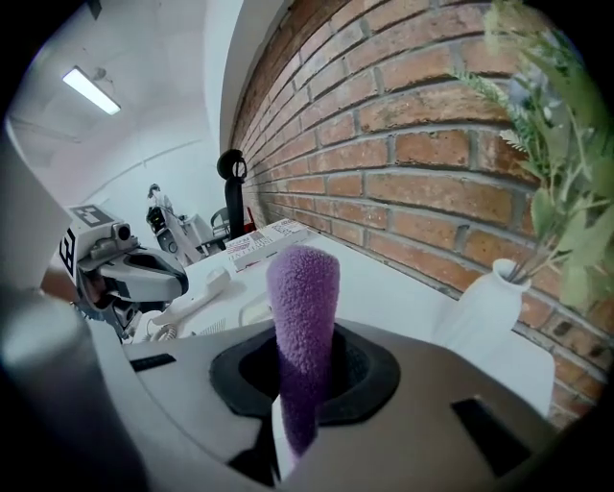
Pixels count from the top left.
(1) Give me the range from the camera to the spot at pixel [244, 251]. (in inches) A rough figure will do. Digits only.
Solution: 15
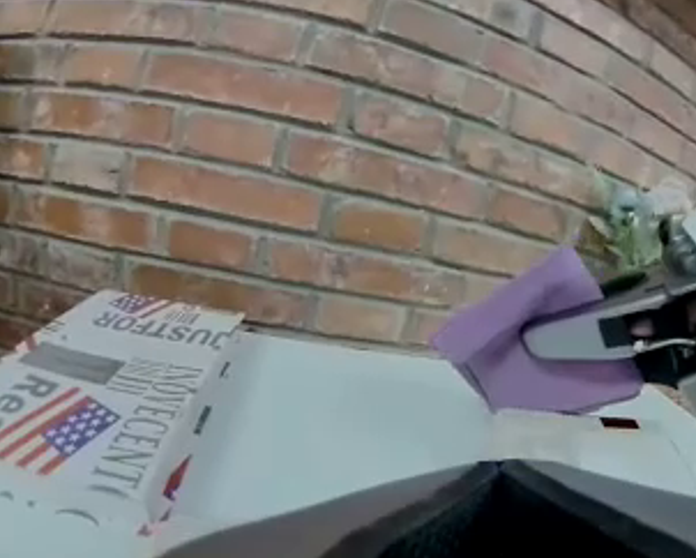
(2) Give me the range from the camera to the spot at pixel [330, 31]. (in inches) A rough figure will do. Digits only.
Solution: 14
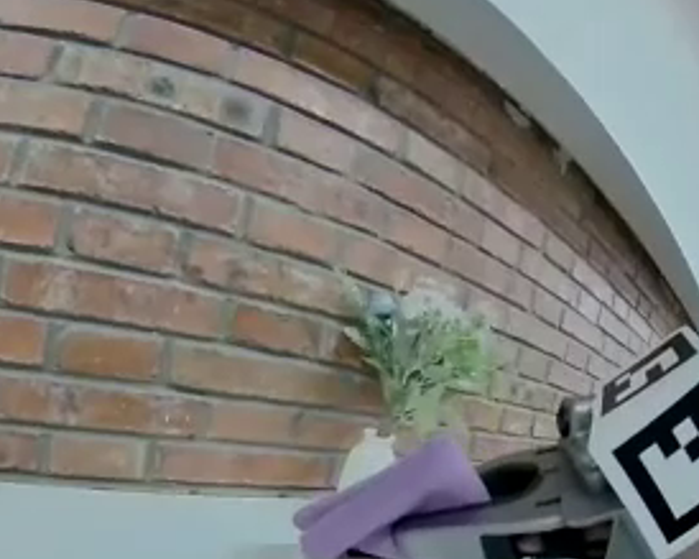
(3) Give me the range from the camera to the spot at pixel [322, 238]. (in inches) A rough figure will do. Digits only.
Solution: 20
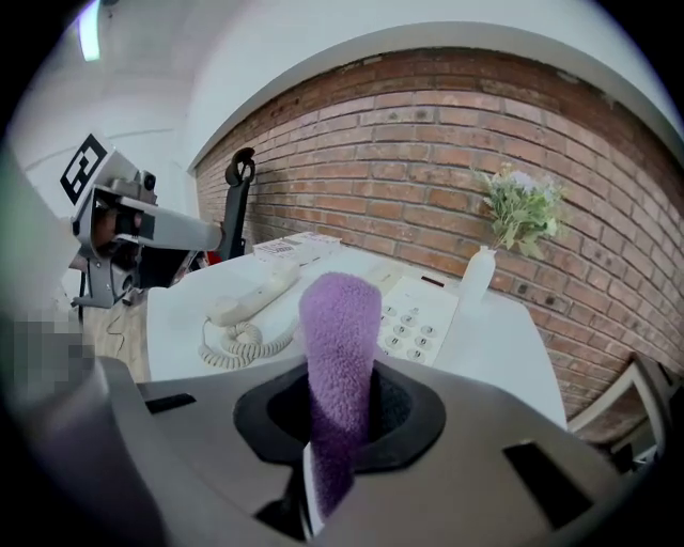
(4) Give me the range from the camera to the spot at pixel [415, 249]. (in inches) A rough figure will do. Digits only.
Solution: 19
